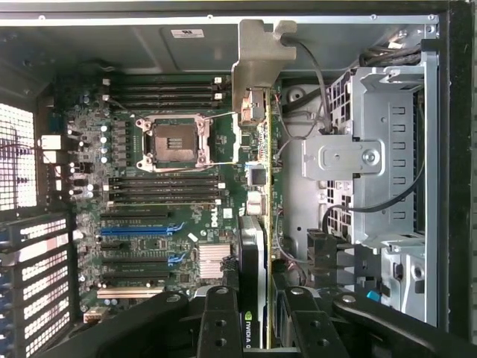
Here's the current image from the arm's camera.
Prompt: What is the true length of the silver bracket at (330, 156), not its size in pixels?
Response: 8.7cm, roughly.

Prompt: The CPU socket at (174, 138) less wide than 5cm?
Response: No.

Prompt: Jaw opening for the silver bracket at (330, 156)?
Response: Around 4.8cm across.

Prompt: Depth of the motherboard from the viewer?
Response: It's roughly 39.1cm from the lens.

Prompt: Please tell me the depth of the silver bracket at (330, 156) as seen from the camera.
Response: Estimated at 31.7cm.

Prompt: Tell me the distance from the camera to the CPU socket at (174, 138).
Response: It's roughly 39.0cm from the lens.

